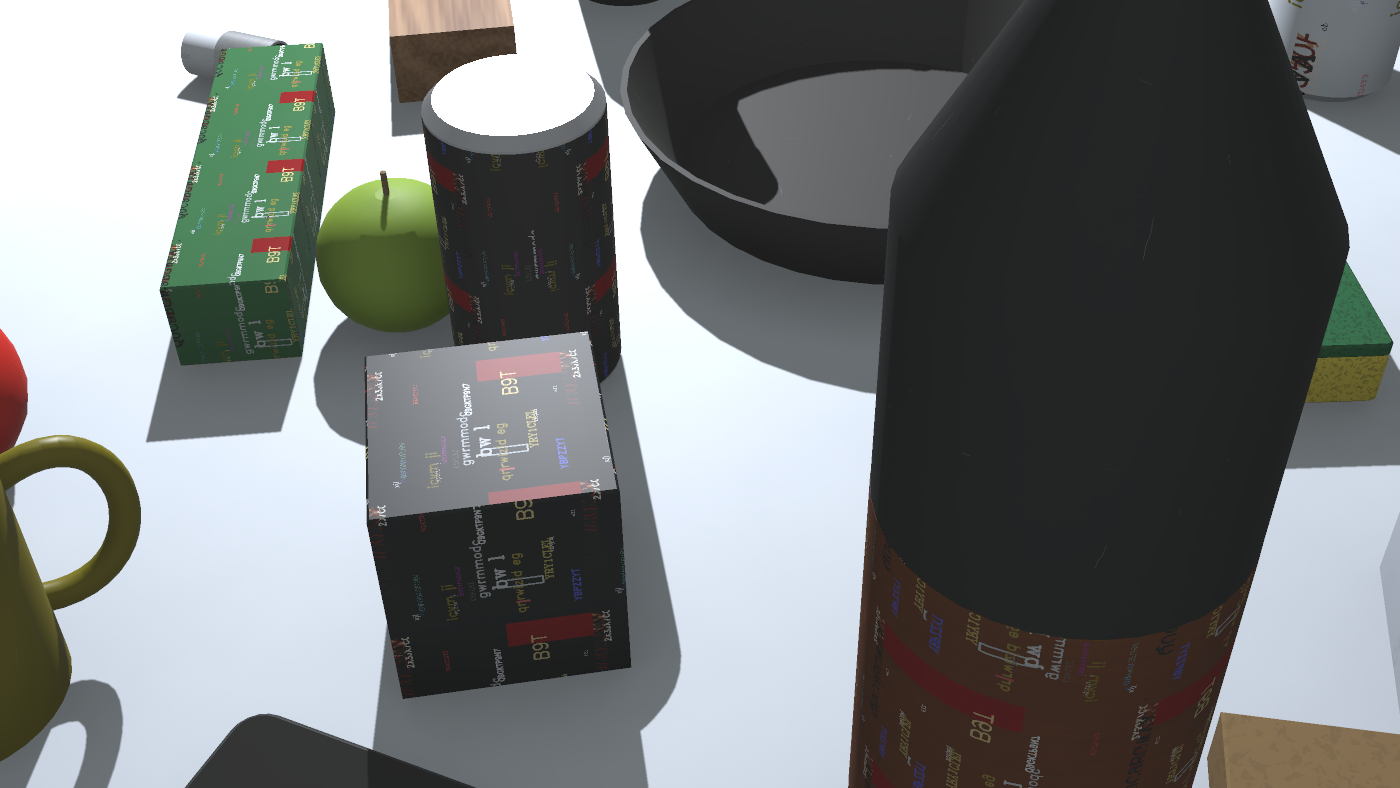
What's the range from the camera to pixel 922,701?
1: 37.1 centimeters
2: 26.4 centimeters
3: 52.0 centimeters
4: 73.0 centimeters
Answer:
1
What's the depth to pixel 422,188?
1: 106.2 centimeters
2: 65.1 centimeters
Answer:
2
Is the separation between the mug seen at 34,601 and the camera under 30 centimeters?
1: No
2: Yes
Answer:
1
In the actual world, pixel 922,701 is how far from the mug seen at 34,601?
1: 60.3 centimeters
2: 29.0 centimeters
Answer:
2
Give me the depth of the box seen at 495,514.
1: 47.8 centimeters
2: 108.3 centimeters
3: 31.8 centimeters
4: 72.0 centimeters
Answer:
1
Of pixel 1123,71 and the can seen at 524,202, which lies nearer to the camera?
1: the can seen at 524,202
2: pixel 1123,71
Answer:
2
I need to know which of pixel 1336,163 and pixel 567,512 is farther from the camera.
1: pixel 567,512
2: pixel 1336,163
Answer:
2
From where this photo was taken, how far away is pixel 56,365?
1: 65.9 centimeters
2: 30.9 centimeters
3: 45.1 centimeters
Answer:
1
